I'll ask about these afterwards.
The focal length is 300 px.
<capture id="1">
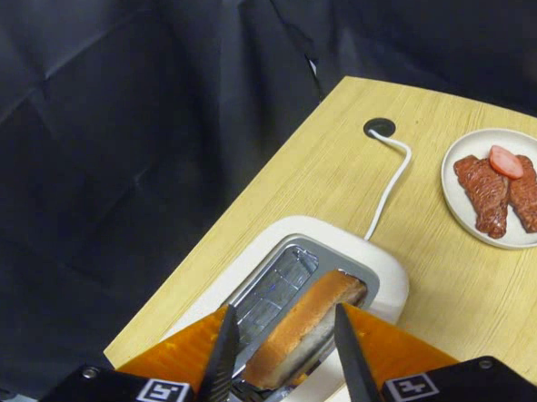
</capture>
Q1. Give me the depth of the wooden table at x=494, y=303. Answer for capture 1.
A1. Depth: 24.6 centimeters.

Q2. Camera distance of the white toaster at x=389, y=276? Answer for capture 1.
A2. Roughly 17.0 centimeters from the viewpoint.

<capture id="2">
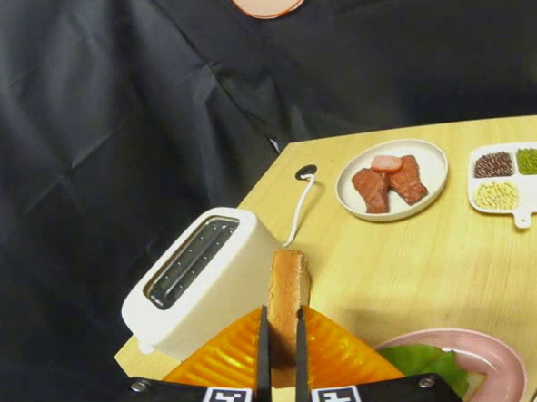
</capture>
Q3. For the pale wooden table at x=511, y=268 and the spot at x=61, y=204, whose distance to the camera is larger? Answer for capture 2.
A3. That would be the spot at x=61, y=204.

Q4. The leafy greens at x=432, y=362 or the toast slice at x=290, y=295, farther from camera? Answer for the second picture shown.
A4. My answer is the leafy greens.

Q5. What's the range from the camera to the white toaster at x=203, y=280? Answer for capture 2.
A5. It's 29.1 centimeters away.

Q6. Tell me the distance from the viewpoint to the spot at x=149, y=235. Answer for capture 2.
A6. Its depth is about 92.8 centimeters.

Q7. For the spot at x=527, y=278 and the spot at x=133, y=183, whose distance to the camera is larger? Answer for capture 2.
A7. Farther: the spot at x=133, y=183

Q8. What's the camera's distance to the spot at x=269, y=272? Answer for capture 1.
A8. Its depth is about 21.2 centimeters.

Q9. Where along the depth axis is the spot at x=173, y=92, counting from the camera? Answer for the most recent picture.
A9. Looks like 94.7 centimeters.

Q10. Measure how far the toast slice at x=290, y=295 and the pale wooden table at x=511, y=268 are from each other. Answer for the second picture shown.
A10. It's about 29.1 centimeters.

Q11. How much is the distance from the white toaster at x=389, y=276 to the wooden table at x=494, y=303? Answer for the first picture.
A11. Approximately 20.8 centimeters.

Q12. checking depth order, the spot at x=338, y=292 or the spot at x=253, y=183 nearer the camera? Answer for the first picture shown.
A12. Going with the spot at x=338, y=292.

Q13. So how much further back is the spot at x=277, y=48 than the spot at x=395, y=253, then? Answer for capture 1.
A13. The spot at x=277, y=48 sits 41.0 centimeters further back.

